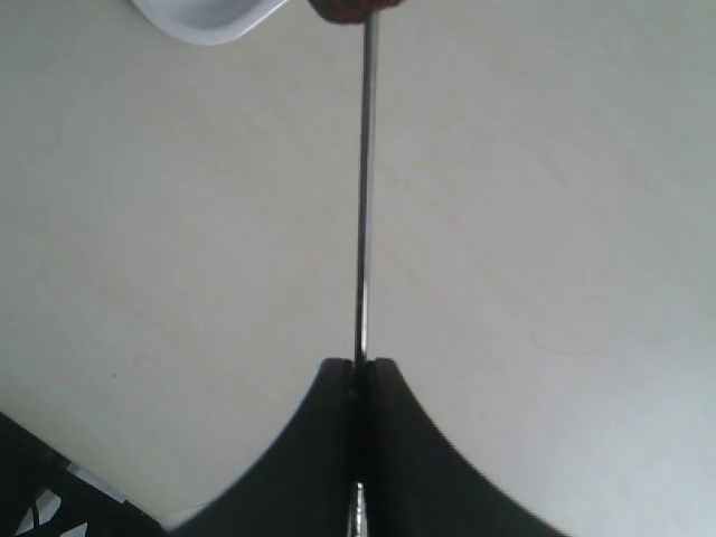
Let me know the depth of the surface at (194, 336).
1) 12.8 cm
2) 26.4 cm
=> 2)
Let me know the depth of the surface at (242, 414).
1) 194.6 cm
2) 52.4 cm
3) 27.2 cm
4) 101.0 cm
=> 3)
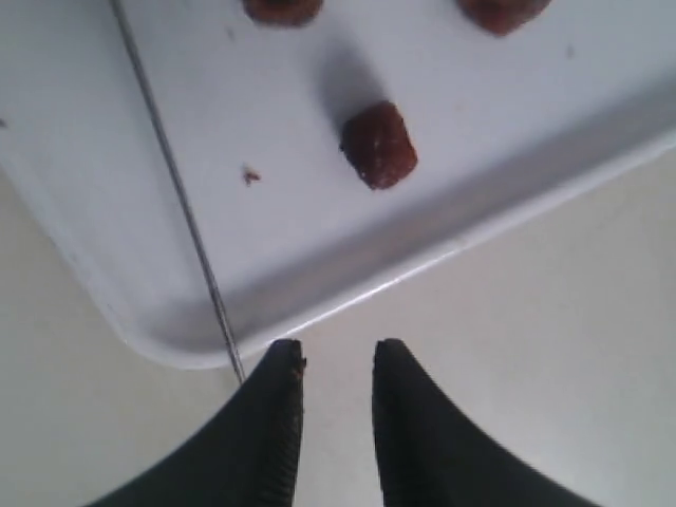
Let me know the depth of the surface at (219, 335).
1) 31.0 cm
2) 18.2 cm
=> 2)
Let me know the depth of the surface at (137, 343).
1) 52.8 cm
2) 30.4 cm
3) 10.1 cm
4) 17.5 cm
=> 4)
